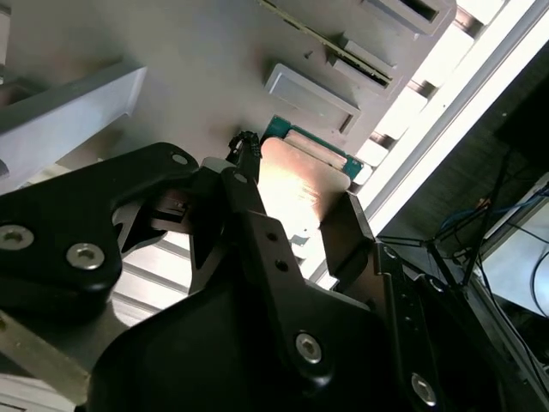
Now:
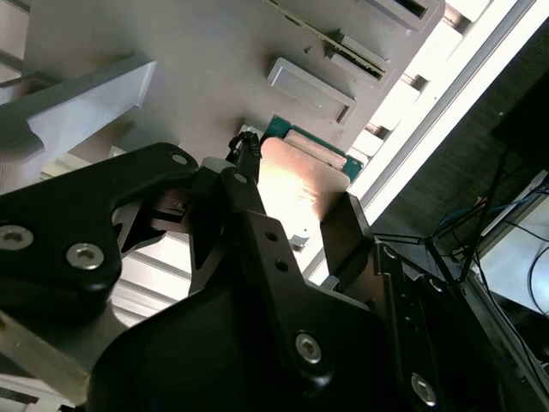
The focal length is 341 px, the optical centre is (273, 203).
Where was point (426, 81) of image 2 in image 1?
[435, 88]
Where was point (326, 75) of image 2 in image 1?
[328, 83]
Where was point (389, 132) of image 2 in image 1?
[395, 141]
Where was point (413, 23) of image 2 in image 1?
[423, 27]
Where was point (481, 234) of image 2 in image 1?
[484, 237]
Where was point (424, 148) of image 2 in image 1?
[431, 158]
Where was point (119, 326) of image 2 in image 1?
on the gripper
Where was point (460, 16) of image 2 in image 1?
[471, 19]
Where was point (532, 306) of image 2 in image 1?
[534, 309]
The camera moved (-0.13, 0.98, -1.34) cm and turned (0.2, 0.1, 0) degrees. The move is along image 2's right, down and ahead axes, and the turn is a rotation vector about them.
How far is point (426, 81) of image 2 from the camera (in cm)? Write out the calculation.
In image 1: (435, 88)
Lens distortion: small
Corrected for the turn = (435, 88) rotated by (-0.2, -0.1, 0) degrees = (434, 89)
Shift in x = 434 - 426 = 8 px, too small to triangulate
Depth by eye ~ 22.4 cm
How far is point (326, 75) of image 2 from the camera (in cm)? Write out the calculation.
In image 1: (328, 83)
Lens distortion: small
Corrected for the turn = (328, 83) rotated by (-0.2, -0.1, 0) degrees = (327, 84)
Shift in y = 84 - 75 = 9 px, too small to triangulate
Depth by eye ~ 21.6 cm
